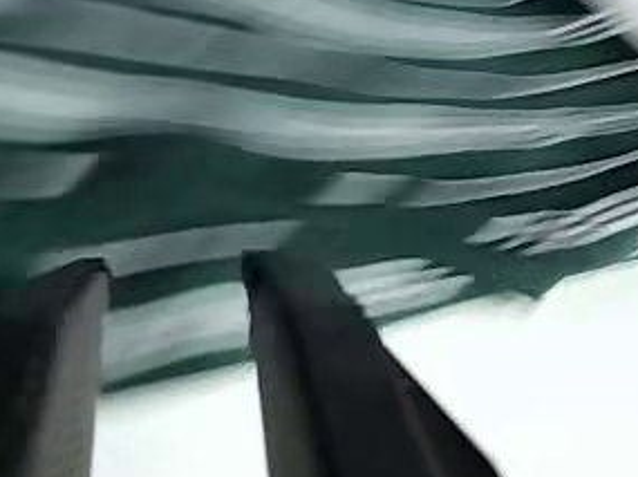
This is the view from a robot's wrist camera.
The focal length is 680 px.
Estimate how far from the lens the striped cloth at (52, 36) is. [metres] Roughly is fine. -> 0.16 m.
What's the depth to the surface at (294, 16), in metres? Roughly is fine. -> 0.21 m.
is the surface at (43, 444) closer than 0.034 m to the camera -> No.
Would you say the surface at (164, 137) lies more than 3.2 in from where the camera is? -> Yes.
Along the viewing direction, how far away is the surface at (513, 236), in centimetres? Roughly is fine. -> 23 cm.
